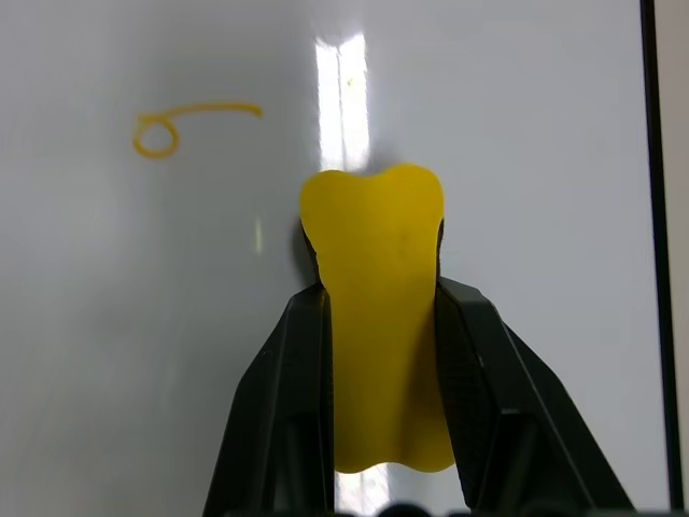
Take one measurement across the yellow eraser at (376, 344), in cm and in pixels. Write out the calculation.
Real span ~ 6.2 cm
Edge pixels: (371, 176), (381, 463)
Apparent span = sqrt((381 - 371)**2 + (463 - 176)**2) = 287 px
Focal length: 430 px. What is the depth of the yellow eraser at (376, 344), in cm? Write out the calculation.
Depth = focal length * real span / apparent span = 430 * 6.2 / 287 = 9.3 cm
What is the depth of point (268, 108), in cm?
11.7
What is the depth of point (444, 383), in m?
0.086
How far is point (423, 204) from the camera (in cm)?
9.4
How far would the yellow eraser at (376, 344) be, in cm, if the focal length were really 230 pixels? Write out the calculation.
Depth = focal length * real span / apparent span = 230 * 6.2 / 287 = 5.0 cm
